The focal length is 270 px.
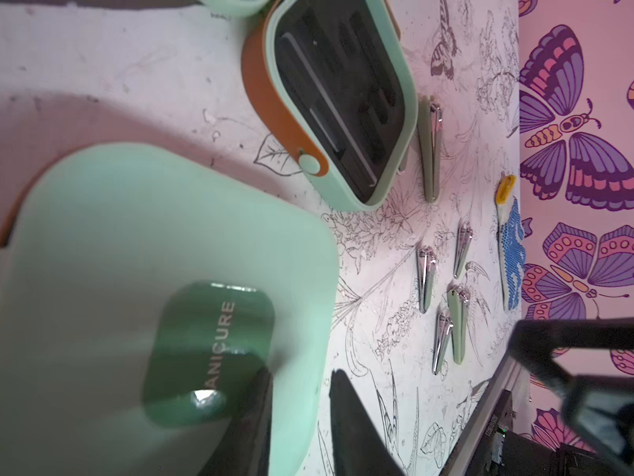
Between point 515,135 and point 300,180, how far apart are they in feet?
1.736

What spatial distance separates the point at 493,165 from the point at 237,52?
16.34 inches

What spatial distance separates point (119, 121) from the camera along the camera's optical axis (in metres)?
0.083

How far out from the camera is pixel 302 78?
0.121 metres

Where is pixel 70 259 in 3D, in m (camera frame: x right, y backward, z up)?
(-0.056, -0.058, -0.005)

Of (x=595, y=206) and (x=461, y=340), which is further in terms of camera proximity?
(x=595, y=206)

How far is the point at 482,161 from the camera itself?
1.199 feet

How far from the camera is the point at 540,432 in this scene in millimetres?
608

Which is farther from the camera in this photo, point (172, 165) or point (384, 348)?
point (384, 348)

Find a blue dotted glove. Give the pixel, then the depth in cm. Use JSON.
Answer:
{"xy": [512, 256], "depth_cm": 45.7}

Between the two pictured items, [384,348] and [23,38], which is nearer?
[23,38]

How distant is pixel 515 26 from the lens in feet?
1.575

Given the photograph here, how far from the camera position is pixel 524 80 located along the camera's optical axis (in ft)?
1.769

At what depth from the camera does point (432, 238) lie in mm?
262

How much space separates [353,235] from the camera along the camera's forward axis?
17.6cm

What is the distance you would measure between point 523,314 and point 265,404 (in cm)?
71.9

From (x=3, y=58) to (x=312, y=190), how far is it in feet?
0.380

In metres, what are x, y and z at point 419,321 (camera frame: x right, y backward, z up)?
(0.092, -0.247, -0.070)
